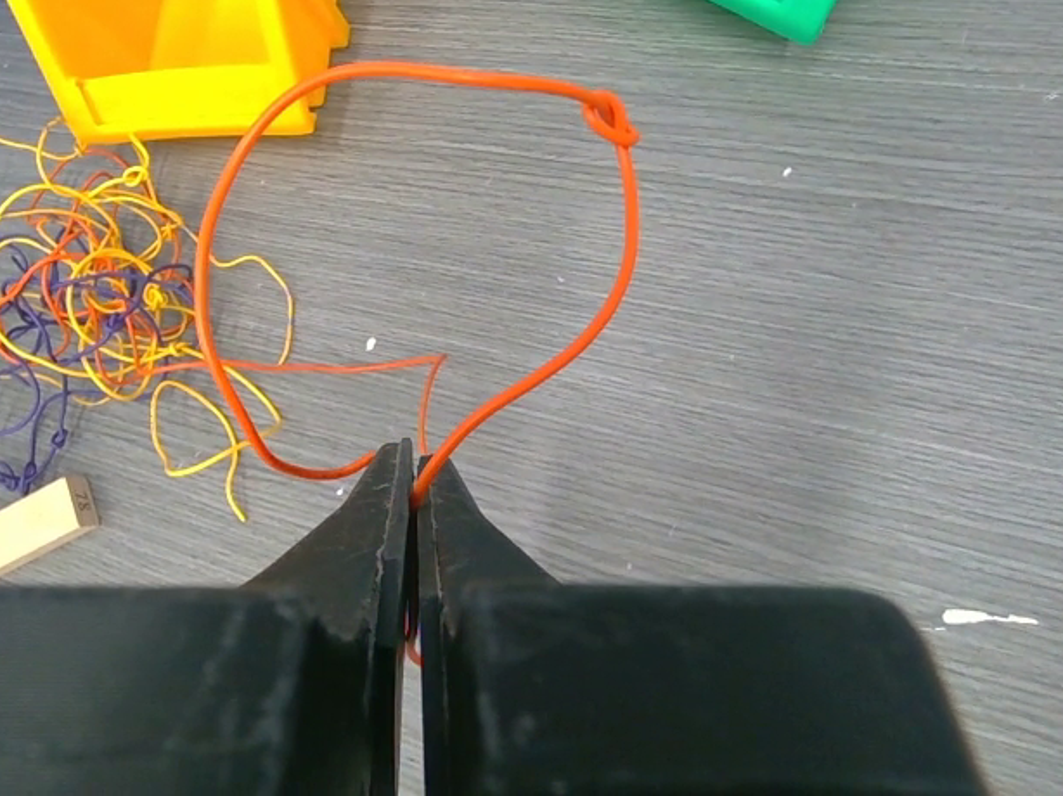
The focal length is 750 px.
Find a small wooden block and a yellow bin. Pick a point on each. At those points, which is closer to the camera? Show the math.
Small wooden block: at (33, 526), depth ≈ 33.2 cm
Yellow bin: at (172, 44), depth ≈ 37.1 cm
Comparison: 33.2 < 37.1
Closer to the camera: small wooden block
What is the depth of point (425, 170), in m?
0.322
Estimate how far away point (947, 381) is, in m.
0.251
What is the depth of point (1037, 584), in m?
0.235
